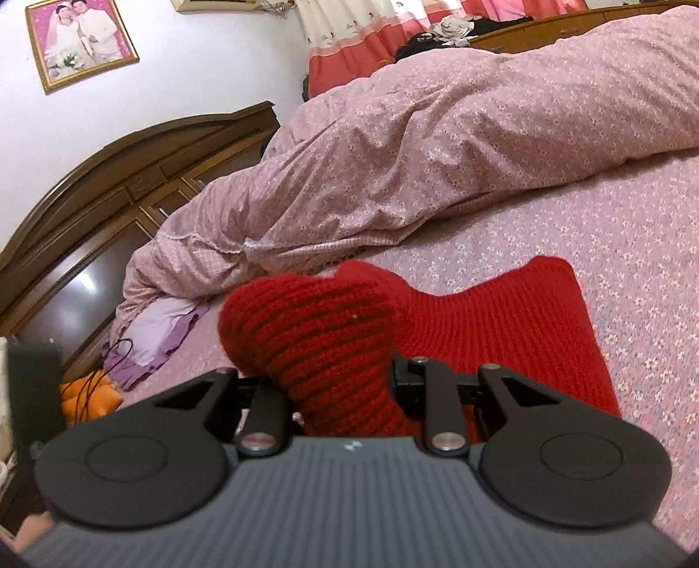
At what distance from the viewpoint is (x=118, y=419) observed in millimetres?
53

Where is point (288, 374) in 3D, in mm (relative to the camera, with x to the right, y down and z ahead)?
(-17, 28, 80)

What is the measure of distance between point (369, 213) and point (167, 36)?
1.841m

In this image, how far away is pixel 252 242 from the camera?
2.086 feet

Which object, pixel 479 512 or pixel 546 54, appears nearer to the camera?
pixel 479 512

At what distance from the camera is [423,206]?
0.443 metres

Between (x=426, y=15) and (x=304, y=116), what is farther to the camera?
(x=426, y=15)

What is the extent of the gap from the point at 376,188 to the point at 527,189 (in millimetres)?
245

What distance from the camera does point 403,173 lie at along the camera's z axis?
0.488 metres

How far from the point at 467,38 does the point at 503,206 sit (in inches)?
75.25

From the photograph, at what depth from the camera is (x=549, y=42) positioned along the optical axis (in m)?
1.400

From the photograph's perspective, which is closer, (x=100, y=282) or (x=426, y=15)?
(x=100, y=282)

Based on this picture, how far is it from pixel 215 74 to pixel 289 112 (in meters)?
0.661

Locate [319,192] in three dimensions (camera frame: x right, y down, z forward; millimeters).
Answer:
(-58, -127, 528)

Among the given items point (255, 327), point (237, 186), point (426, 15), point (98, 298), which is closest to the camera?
point (255, 327)

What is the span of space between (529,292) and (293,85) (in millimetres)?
2553

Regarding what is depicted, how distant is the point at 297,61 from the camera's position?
2276 millimetres

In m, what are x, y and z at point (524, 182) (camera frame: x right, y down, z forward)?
(0.245, -0.124, 0.411)

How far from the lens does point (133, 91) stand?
3.735 feet

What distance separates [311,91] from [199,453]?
8.475 ft

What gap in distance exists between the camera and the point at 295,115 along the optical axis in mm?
1048

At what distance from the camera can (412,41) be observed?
1912 millimetres

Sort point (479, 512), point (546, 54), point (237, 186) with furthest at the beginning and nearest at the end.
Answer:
point (237, 186), point (546, 54), point (479, 512)
